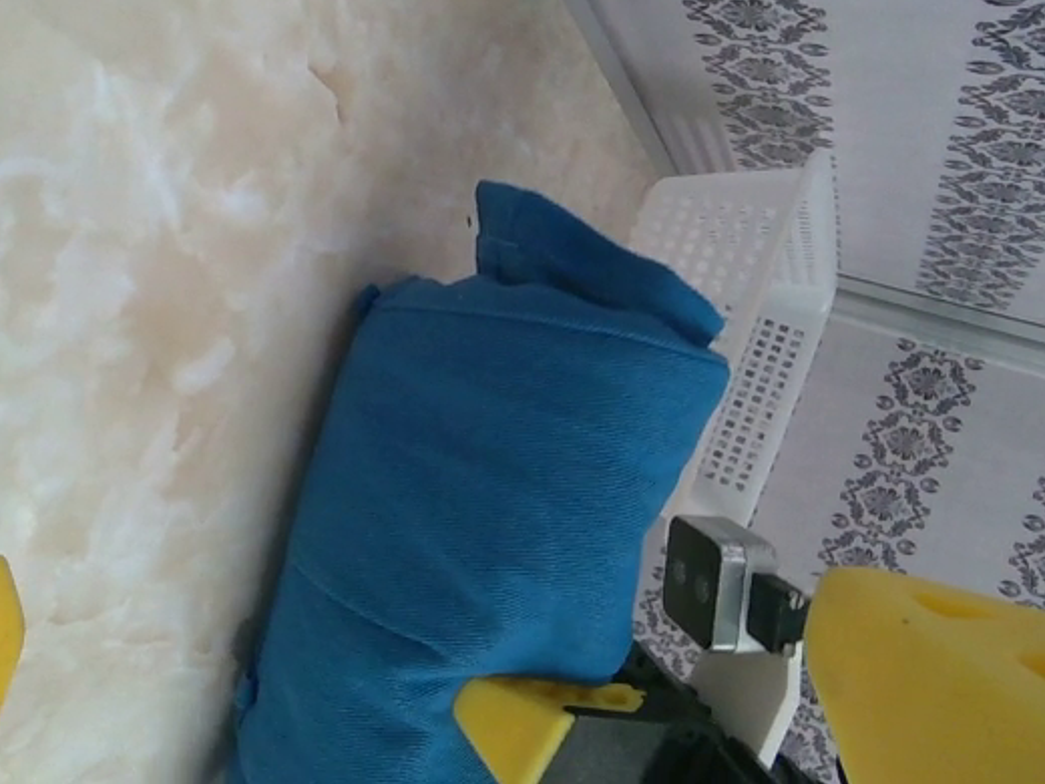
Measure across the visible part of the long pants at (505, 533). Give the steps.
Real span ≈ 12.8 cm
Opposite edges: (309, 463), (638, 580)
Span in pixels = √((638 − 309)² + (580 − 463)²) = 349 px
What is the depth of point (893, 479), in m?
0.731
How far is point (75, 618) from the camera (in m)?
0.253
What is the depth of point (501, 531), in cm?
25.4
